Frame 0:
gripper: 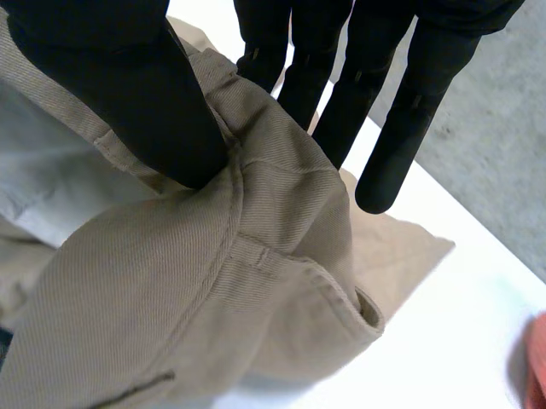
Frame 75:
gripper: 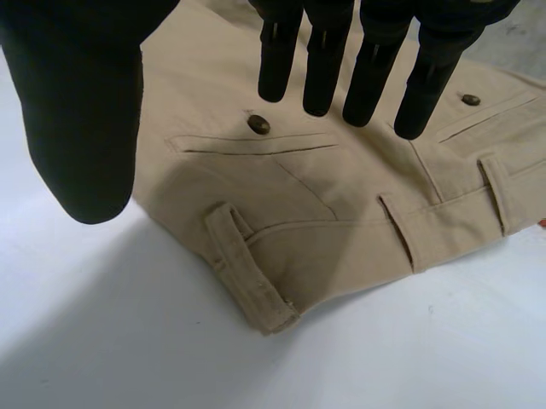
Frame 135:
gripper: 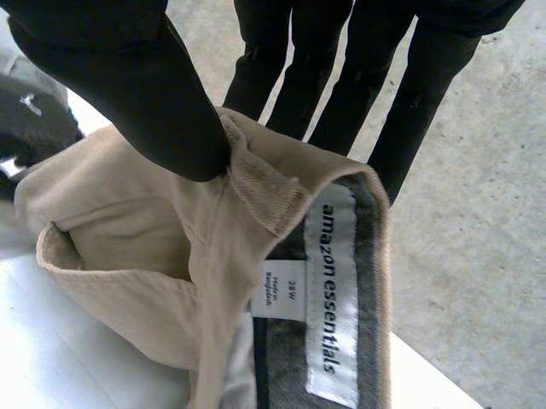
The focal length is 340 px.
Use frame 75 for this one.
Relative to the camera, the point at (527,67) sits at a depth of 58.3 centimeters.
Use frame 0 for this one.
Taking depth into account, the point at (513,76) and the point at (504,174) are 15.7 centimeters apart.
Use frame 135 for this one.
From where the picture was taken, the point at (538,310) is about 61.4 centimeters away.
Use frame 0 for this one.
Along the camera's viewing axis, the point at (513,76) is 52.4 centimeters out.
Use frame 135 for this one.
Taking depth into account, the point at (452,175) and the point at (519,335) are 32.9 centimeters apart.
